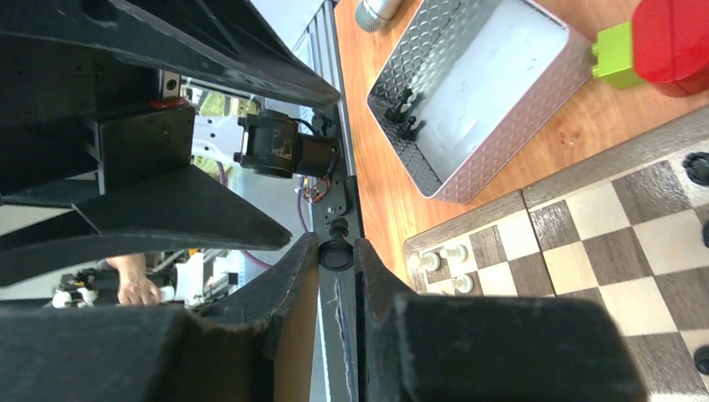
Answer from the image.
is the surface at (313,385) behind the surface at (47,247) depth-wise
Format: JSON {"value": true}
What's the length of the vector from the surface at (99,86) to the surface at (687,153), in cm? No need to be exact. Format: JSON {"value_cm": 30}
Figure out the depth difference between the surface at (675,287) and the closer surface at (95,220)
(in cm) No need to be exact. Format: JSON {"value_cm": 4}
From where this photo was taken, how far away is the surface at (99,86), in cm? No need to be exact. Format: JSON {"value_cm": 15}
